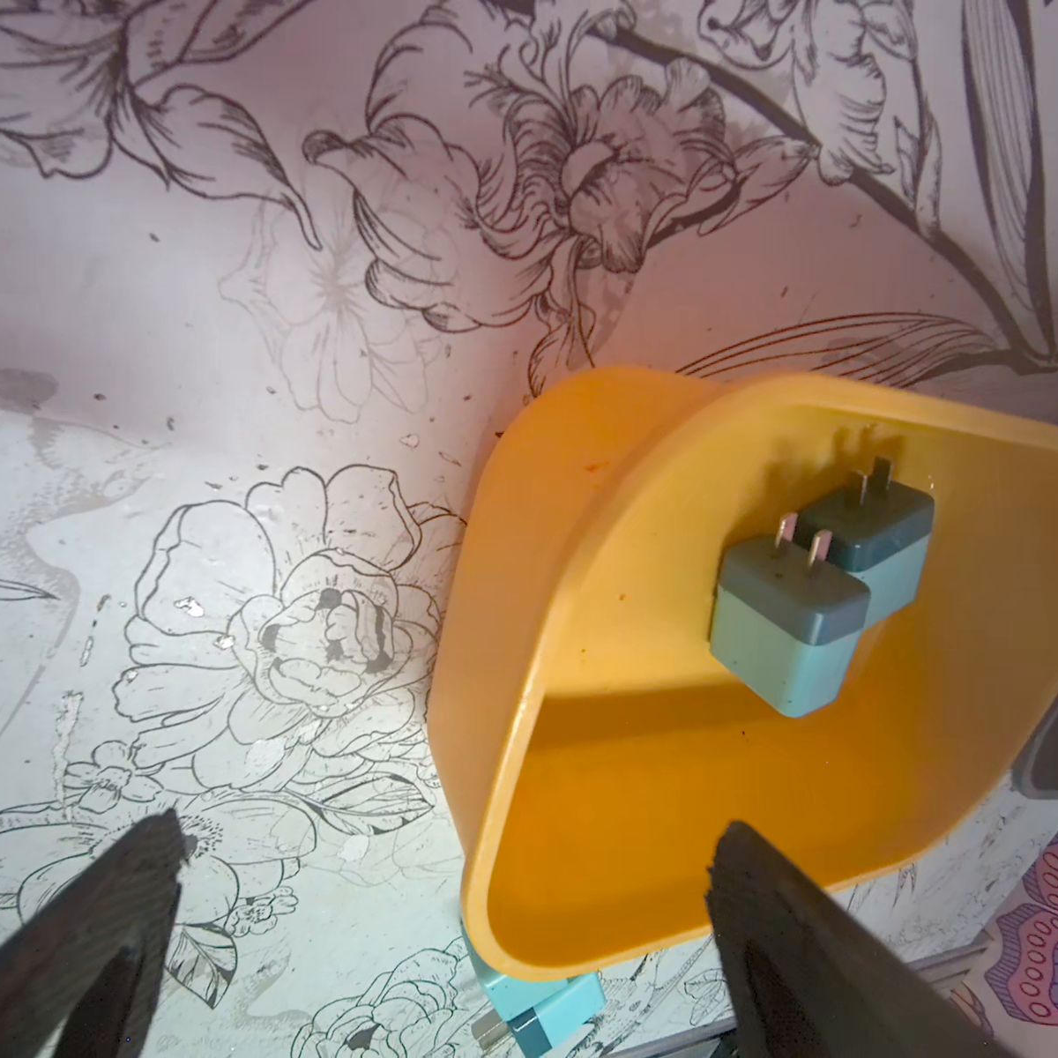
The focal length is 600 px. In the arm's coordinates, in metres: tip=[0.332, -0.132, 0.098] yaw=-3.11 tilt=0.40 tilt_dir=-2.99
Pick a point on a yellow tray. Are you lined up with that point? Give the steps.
Yellow tray: pixel (603, 747)
Going straight down, the gripper lands at: (330, 586)
Gap right in the picture ≈ 0.099 m
Gap up in the picture ≈ -0.088 m
Picture right, in the arm's axes = (cos(yaw), sin(yaw)) = (cos(-3.11), sin(-3.11)) = (-1.000, -0.032)
Picture up, in the arm's axes = (-sin(yaw), cos(yaw)) = (0.032, -1.000)
Move = gap right · picture right + gap up · picture up = 0.099 · (-1.000, -0.032) + (-0.088) · (0.032, -1.000) = (-0.102, 0.085) m
Goal = tip + move = (0.332, -0.132) + (-0.102, 0.085) = (0.230, -0.047) m
Distance to move = √((-0.102)² + 0.085²) = 0.133 m
Lined up (within 0.02 m)? 0.133 ≥ 0.02, so no
